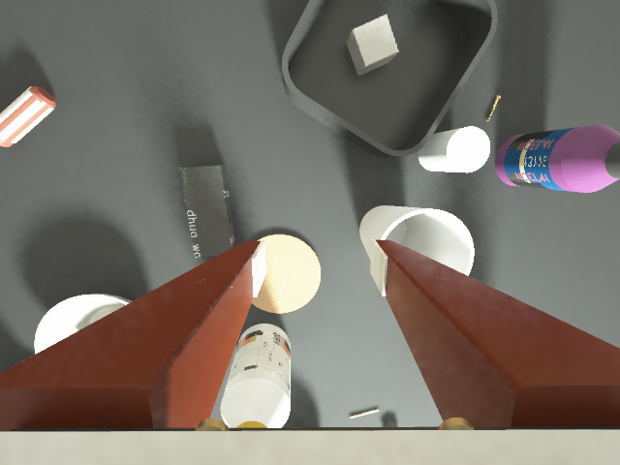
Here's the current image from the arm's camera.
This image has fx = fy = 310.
Q1. Is the bottle at [259, 380] nearer than 60 cm to the camera or not?
A1. yes

Q2. Tell me the distance from the viewpoint to the cylinder at [455, 150]. Roughly is fine.
A2. 28 cm

Q3. Depth of the cup at [421, 233] from the viewer? Roughly is fine.
A3. 32 cm

Q4. Camera-to-coaster at [288, 274] range? Roughly is fine.
A4. 35 cm

Q5. Looking at this photo, what's the depth of the box at [208, 209]? Roughly is fine.
A5. 32 cm

Q6. Tell me the distance between the camera and the block at [372, 45]. Roughly is fine.
A6. 28 cm

Q7. What's the distance from my viewpoint to the tray at [395, 86]? Roughly is fine.
A7. 32 cm

